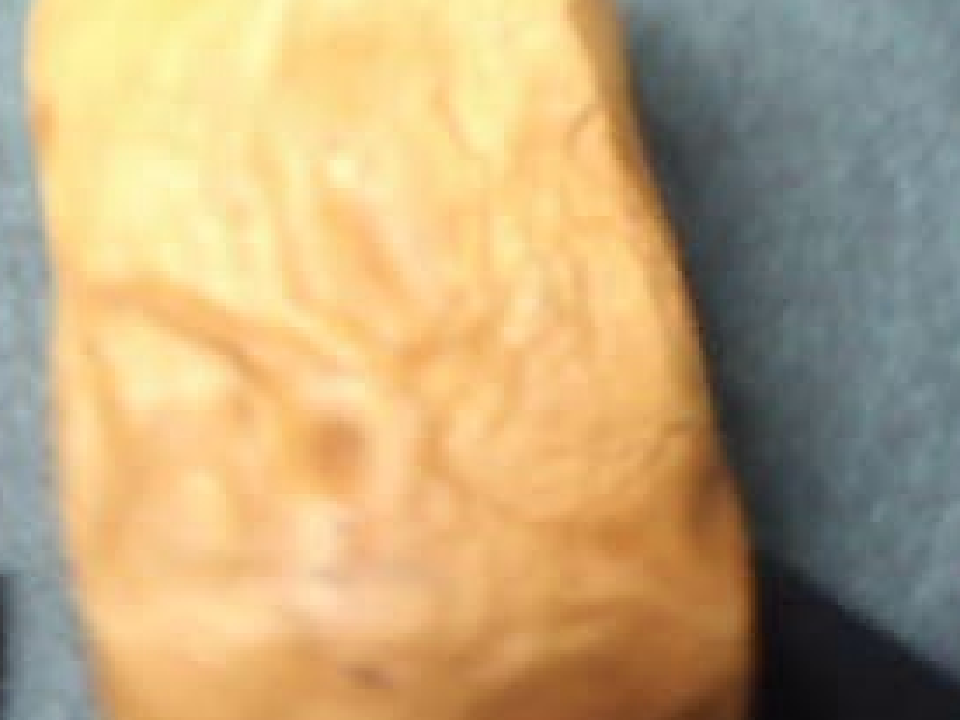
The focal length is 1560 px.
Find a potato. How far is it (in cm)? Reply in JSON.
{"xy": [394, 526], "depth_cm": 10.3}
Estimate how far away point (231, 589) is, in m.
0.104
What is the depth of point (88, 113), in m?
0.116
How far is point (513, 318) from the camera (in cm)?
10.6
